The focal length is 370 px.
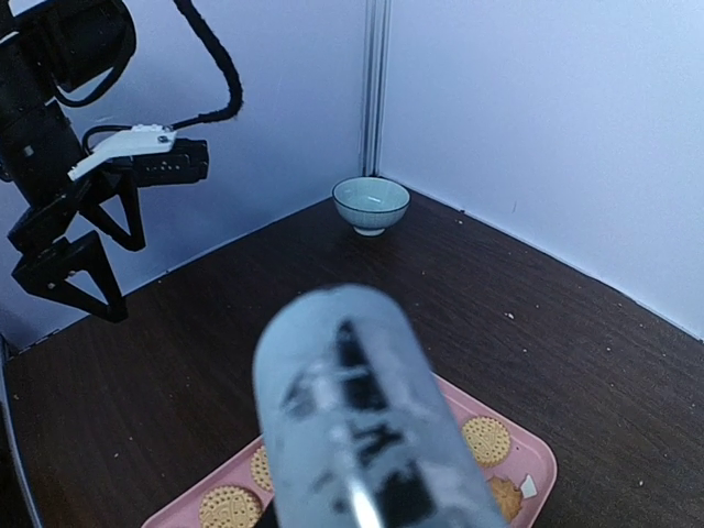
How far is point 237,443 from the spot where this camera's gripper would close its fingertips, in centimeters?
24.3

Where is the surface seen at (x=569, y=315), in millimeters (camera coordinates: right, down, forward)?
(277, 70, 433)

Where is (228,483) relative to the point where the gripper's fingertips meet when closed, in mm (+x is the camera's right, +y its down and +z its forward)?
(-105, 122, 158)

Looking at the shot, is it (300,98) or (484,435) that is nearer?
(484,435)

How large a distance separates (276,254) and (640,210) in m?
0.525

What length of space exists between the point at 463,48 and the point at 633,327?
19.30 inches

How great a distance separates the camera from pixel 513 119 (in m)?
0.515

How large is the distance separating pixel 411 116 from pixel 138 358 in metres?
0.581

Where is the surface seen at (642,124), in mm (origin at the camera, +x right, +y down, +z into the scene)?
(384, -184, 376)

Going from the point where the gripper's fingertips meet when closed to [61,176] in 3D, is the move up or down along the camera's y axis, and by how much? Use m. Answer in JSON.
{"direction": "up", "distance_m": 0.109}

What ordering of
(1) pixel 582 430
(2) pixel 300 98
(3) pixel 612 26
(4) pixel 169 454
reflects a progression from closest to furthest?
(4) pixel 169 454 < (1) pixel 582 430 < (3) pixel 612 26 < (2) pixel 300 98

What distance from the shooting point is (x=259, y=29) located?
44.6 cm

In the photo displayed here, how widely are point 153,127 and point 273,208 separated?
0.402 m

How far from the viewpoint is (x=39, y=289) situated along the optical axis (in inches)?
6.92

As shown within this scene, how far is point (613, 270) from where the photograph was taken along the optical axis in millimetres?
488

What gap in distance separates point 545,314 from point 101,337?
543 mm

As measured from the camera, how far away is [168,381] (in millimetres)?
328

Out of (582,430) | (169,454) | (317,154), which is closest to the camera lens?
(169,454)

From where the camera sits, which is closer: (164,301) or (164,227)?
(164,301)

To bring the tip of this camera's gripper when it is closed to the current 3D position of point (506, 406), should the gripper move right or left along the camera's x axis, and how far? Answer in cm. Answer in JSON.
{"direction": "right", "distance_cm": 14.4}

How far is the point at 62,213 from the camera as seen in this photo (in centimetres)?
17.8

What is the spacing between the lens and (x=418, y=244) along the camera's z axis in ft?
1.771

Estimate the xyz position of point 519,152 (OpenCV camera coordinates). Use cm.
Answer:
(25.4, -17.1, 53.2)

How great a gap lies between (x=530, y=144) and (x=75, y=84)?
568mm

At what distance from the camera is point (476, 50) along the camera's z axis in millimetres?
502

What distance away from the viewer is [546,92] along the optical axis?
18.05 inches

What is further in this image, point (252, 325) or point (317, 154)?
point (317, 154)
